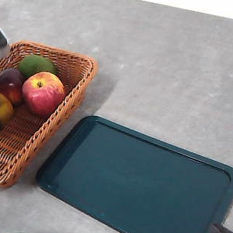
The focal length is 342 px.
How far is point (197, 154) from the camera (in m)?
0.520
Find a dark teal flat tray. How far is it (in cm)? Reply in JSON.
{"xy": [138, 185], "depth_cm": 49.7}
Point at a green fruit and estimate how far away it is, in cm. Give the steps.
Pixel: (34, 65)
Opposite edges: (17, 67), (53, 63)
Size in pixels = √((53 − 17)² + (67 − 63)²) = 36 px
Physical size ≈ 6.5 cm
Distance = focal length × physical size ÷ size in pixels = 342 × 6.5 ÷ 36 = 61.8 cm
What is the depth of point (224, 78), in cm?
60.9
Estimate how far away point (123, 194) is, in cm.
49.2
